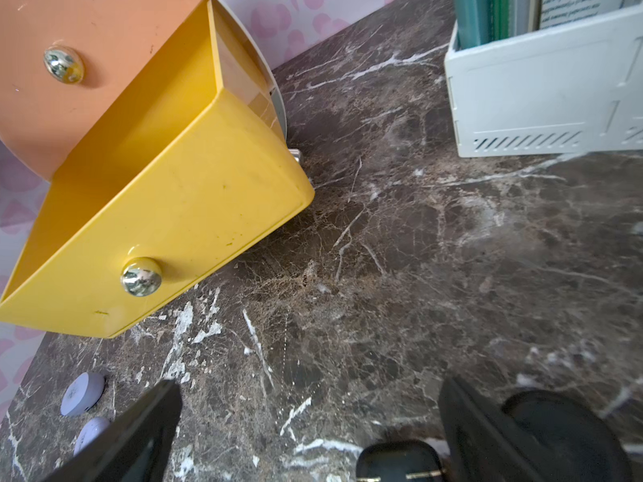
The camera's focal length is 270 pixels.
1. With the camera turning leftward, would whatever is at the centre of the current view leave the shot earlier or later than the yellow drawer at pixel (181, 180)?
Earlier
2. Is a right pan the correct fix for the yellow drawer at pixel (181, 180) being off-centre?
No
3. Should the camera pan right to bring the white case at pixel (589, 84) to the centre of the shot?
Yes
